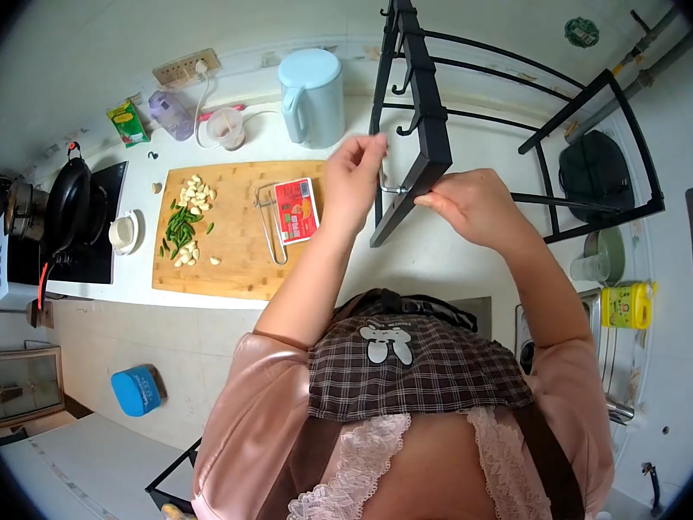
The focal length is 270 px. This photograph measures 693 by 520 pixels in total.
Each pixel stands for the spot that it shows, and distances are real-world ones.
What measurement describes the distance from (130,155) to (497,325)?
128.6cm

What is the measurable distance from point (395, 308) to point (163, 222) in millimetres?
650

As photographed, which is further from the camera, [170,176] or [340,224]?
[170,176]

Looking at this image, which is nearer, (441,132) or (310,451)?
(310,451)

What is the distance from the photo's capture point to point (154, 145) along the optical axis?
651mm

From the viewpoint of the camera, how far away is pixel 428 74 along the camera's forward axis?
19.6 cm

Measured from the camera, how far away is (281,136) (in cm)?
64.5

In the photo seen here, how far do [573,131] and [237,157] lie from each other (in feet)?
4.009

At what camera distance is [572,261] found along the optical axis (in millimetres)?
630

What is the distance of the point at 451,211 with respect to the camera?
0.259 m

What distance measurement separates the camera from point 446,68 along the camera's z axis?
1.771ft

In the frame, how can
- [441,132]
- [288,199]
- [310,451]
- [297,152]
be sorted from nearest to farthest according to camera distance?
[310,451]
[441,132]
[288,199]
[297,152]

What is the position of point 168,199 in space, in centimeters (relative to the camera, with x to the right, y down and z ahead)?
(-51.1, -16.8, 62.2)

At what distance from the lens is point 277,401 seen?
219 mm

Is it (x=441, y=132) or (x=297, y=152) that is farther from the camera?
(x=297, y=152)

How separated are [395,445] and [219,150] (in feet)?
2.600

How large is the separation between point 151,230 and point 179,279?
0.631ft

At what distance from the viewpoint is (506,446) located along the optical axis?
0.500 ft

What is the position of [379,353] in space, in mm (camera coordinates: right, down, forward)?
(34, 100, 271)

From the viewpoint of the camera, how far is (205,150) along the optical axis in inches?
26.46

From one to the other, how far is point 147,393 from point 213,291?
108.6 cm

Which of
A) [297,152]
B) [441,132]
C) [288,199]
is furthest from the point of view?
[297,152]

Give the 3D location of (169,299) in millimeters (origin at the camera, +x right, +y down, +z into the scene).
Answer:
(-478, 111, 599)
